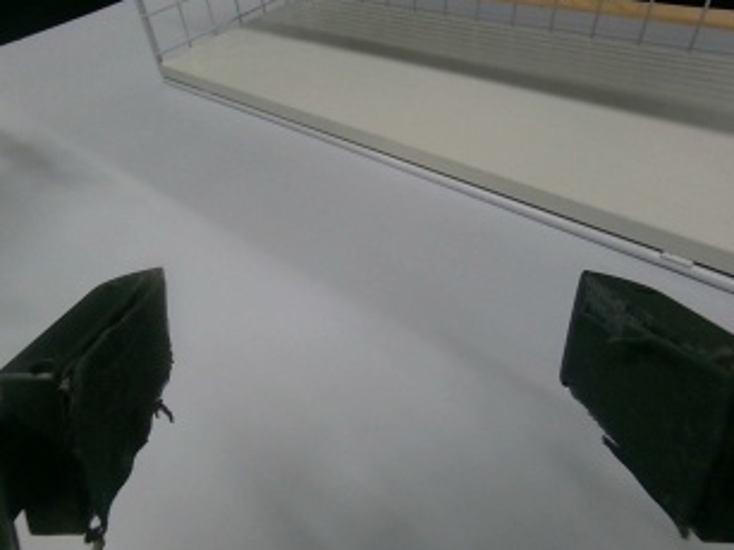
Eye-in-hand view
Prompt: the depth at the spot at (199, 352)? Report lengths in cm. Tell me briefly.
Response: The depth of the spot at (199, 352) is 18.5 cm.

Prompt: Need depth of the spot at (340, 139) from the camera. Report lengths in cm. Answer in a sentence.
Response: Looking through the camera, the spot at (340, 139) is about 28.0 cm away.

Prompt: Range to the spot at (548, 419)? Report lengths in cm. Tell me briefly.
Response: The camera depth at the spot at (548, 419) is 16.1 cm.

Prompt: In this picture, how far from the camera is the spot at (335, 431)? Report lengths in cm. Answer in a sentence.
Response: In this image, the depth of the spot at (335, 431) is roughly 16.0 cm.

Prompt: Depth comparison between the spot at (390, 154) and the spot at (575, 469): which is farther? Answer in a sentence.
Response: Of the pair the spot at (390, 154) and the spot at (575, 469), the one farther out is the spot at (390, 154).

